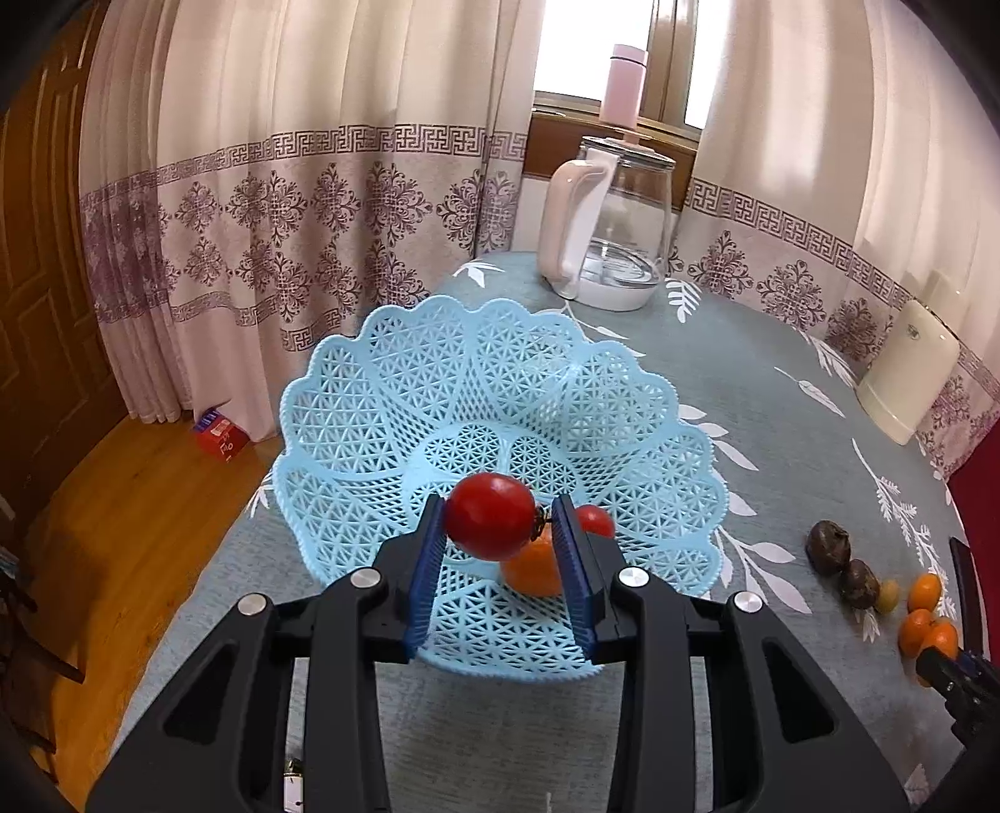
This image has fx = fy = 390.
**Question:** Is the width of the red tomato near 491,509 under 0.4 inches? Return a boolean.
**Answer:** false

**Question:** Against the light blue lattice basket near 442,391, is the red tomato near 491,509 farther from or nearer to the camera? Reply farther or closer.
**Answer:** closer

